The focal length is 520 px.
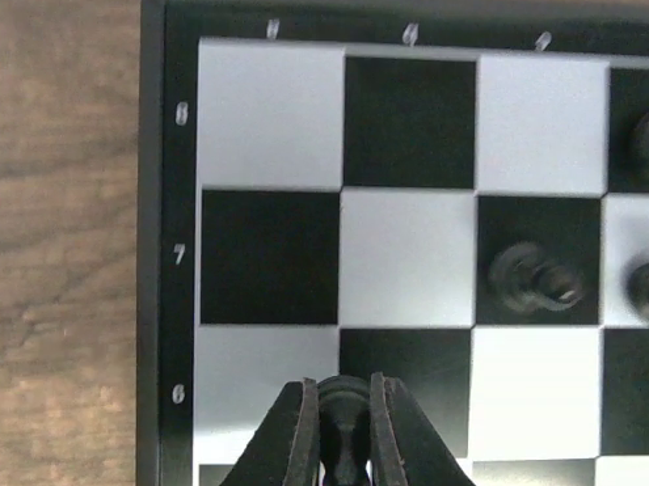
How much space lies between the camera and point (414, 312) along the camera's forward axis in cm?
12.0

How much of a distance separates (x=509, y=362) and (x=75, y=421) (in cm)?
11.0

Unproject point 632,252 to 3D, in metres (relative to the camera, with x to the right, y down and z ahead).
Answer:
(0.075, 0.002, 0.121)

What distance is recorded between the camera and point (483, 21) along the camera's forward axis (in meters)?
0.12

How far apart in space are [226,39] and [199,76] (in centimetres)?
1.0

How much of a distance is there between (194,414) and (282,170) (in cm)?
5.9

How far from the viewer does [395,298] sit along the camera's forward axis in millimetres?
120

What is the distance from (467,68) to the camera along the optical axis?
0.385 feet

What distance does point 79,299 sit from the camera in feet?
0.44

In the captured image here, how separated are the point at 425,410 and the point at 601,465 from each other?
46 millimetres

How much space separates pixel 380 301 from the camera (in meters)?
0.12

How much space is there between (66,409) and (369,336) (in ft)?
0.27

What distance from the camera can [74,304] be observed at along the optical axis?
0.438ft

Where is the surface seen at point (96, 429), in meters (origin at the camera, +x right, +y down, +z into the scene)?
(-0.059, 0.048, 0.135)

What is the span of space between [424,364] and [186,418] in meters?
0.06

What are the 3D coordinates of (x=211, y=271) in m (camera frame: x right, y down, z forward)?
(-0.026, 0.006, 0.118)

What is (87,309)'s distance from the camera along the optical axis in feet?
0.44

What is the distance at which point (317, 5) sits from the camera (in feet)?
0.38
